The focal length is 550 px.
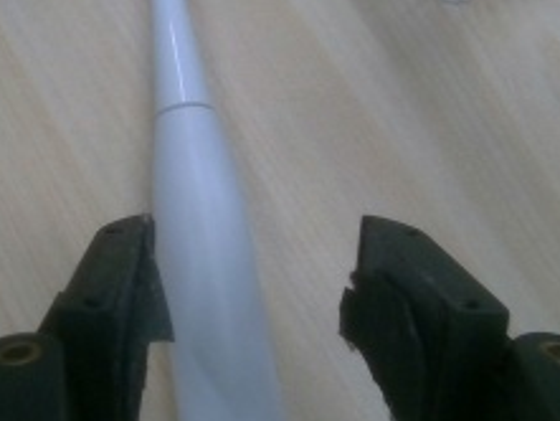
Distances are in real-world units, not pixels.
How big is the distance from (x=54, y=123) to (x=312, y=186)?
77mm

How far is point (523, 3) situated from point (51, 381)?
18.8 centimetres

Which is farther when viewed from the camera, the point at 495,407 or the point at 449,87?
the point at 449,87

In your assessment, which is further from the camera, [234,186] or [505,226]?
[505,226]

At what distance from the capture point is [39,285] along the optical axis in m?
0.14

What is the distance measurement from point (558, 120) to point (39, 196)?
0.524 ft

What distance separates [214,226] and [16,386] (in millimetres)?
80

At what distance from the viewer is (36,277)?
0.14 m

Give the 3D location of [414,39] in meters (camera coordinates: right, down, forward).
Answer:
(0.041, -0.054, 0.181)

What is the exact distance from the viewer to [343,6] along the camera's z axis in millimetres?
178

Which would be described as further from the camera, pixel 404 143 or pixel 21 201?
pixel 404 143

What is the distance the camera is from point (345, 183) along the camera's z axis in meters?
0.17

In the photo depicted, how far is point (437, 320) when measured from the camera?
77mm

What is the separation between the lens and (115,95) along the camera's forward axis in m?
0.16

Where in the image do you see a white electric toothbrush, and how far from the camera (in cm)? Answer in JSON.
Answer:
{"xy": [191, 196], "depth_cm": 14.0}

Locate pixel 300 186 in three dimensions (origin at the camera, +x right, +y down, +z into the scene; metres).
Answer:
(0.005, -0.007, 0.164)

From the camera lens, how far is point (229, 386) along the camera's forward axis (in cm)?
13.0

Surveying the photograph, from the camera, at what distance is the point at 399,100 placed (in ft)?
0.58
